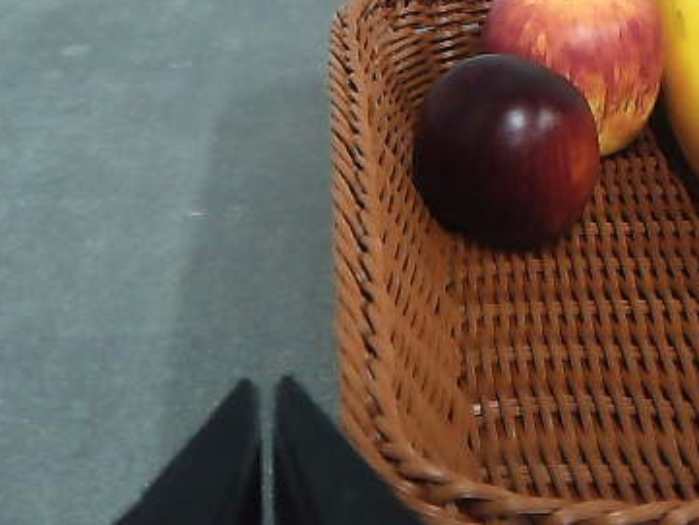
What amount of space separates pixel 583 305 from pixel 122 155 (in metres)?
0.224

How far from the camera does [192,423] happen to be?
0.277m

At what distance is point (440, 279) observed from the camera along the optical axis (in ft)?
0.987

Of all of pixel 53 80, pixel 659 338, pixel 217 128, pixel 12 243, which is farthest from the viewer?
pixel 53 80

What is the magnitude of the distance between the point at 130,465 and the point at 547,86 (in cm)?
18.0

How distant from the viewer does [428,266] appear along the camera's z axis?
0.296m

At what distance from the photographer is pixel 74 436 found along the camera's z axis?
0.899ft

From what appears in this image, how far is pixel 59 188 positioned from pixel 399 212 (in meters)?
0.177

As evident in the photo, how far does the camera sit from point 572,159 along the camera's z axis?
296 mm

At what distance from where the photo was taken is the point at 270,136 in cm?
41.8

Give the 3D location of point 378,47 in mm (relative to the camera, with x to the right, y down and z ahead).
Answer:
(13, -93, 378)

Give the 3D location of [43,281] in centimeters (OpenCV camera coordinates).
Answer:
(-11.9, 0.8, 33.5)

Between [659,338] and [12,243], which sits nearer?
[659,338]

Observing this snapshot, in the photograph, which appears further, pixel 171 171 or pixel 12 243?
pixel 171 171

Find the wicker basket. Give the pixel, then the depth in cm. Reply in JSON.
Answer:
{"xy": [409, 442], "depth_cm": 19.0}

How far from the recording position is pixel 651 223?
33.1cm

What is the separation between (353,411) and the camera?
0.198 meters

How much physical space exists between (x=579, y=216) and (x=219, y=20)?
30.8 cm
